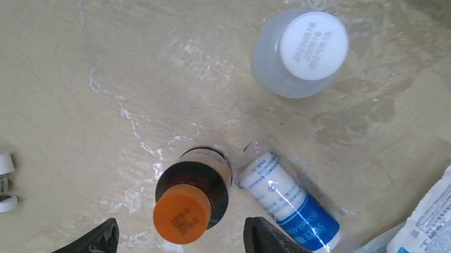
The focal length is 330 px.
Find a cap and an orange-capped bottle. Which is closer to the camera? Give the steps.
Cap: pixel (313, 48), depth ≈ 13.9 cm
Orange-capped bottle: pixel (194, 183), depth ≈ 17.9 cm
Depths: 13.9 < 17.9
Answer: cap
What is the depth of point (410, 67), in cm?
22.4
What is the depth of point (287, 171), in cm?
24.9
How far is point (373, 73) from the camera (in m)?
0.228
